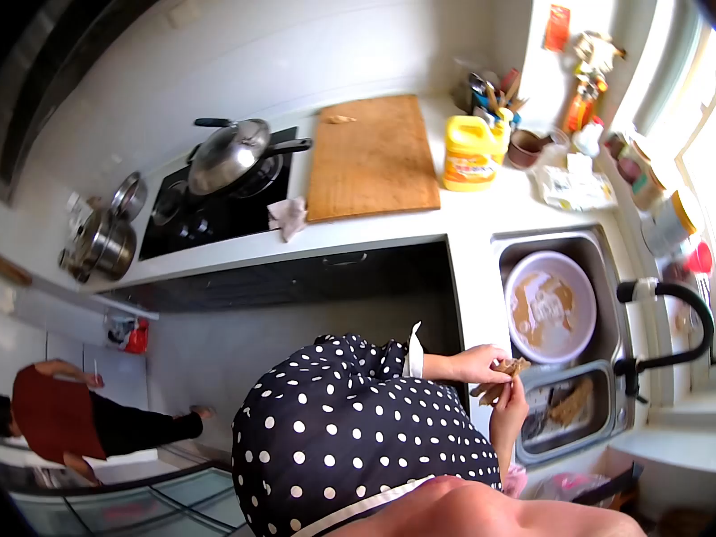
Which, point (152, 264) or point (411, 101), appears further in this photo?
point (152, 264)

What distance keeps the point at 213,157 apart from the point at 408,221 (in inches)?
23.82

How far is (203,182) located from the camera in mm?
713

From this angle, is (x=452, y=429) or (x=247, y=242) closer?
(x=452, y=429)

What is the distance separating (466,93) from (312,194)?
0.596 metres

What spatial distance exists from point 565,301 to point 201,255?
121.4cm

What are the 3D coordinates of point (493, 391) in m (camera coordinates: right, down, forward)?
(0.240, 0.218, 0.410)

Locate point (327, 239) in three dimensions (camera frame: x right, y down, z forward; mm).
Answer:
(-80, -75, 715)

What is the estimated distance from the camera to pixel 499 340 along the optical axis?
57.4 cm

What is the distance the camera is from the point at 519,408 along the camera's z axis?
338 mm

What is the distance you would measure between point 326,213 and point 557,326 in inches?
30.15

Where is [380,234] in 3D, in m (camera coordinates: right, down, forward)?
(0.055, -0.085, 0.677)

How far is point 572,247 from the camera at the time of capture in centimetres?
64.2

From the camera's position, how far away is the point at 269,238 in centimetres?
75.8

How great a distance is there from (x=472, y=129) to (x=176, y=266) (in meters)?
1.053

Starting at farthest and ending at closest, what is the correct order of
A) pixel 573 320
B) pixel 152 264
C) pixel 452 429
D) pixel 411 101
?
pixel 152 264 → pixel 411 101 → pixel 573 320 → pixel 452 429

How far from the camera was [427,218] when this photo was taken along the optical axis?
662 millimetres

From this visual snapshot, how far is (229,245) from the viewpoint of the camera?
0.795 m

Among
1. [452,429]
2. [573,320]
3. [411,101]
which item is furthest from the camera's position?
[411,101]

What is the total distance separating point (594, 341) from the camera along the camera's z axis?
0.579m

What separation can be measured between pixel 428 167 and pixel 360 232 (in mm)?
256

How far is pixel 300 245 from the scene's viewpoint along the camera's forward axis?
2.393 ft
